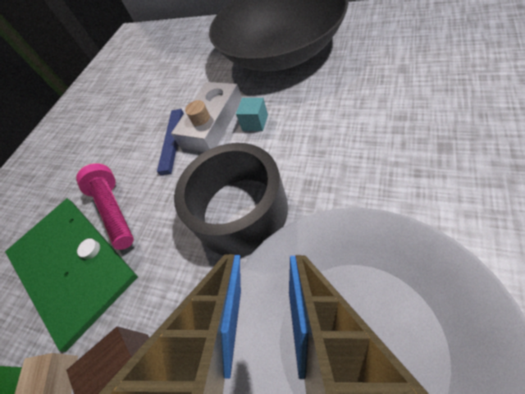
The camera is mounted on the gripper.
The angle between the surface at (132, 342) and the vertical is 0°.
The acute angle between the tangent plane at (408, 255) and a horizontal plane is 26°.
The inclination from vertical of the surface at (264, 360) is 68°.
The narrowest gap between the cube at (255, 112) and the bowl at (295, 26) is 4.5 centimeters.
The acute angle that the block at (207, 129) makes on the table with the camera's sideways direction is 68°.
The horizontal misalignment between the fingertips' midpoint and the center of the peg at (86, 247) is 22.2 centimeters.
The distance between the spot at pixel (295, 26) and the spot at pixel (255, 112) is 20.3 centimeters.
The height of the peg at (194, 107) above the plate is 1.7 centimeters.
